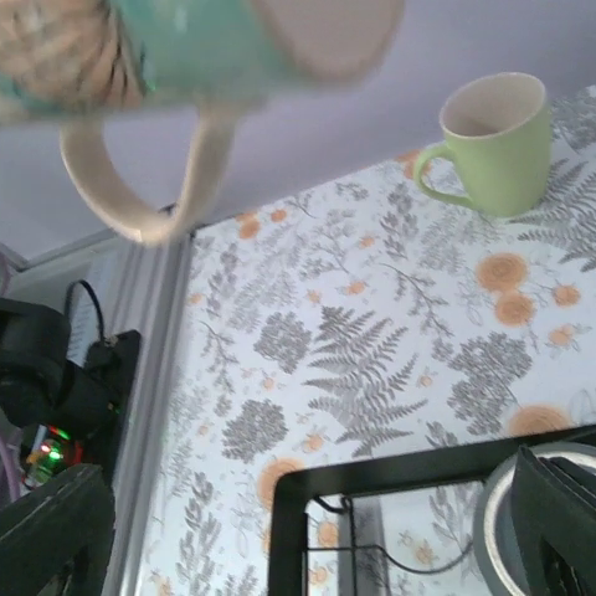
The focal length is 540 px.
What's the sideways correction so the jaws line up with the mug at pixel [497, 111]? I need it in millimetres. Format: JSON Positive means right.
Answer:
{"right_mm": 145}
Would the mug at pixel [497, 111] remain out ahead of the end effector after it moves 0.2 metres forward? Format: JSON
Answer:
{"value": true}
